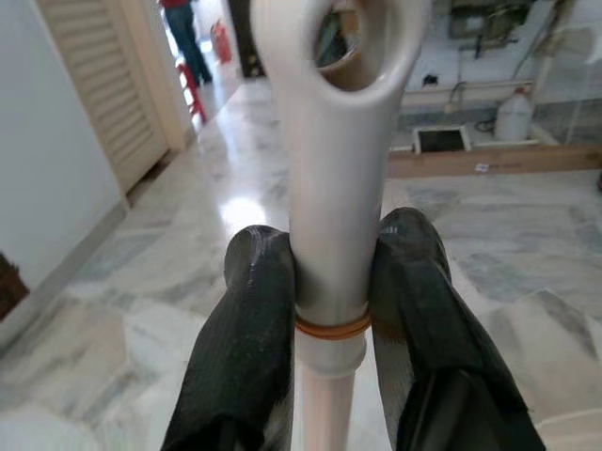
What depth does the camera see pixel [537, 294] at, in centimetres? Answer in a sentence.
The distance from the camera to pixel [537, 294] is 106.0 cm.
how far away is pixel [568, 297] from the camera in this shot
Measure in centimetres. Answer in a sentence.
Pixel [568, 297] appears at a camera distance of 103.8 cm.
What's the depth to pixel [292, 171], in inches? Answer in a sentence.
Pixel [292, 171] appears at a camera distance of 3.1 in.
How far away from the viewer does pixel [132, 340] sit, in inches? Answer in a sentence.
In this image, the depth of pixel [132, 340] is roughly 42.9 in.
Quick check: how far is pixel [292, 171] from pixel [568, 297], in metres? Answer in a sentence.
The direct distance between pixel [292, 171] and pixel [568, 297] works out to 1.218 m.
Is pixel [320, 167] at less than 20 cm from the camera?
yes
